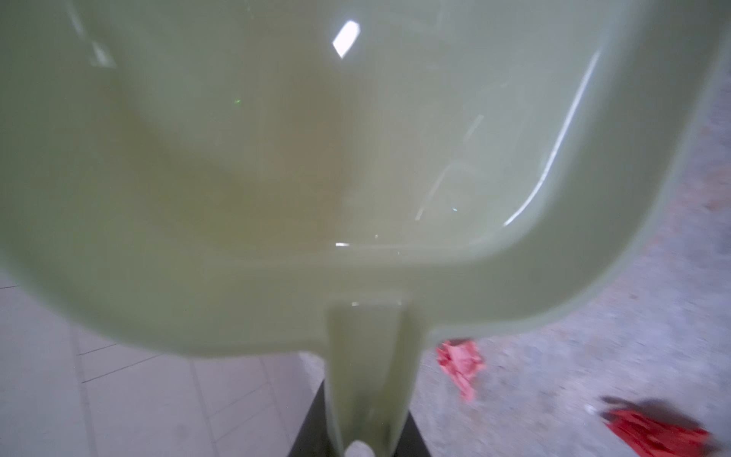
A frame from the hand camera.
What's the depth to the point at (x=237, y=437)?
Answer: I'd estimate 44.1 cm.
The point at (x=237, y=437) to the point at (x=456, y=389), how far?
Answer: Just about 37.6 cm.
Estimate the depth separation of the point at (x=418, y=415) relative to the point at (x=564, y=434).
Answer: It's 9.6 cm deeper.
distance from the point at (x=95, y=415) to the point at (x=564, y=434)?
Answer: Just about 59.0 cm.
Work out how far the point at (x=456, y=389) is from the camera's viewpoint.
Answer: Approximately 34.2 cm.
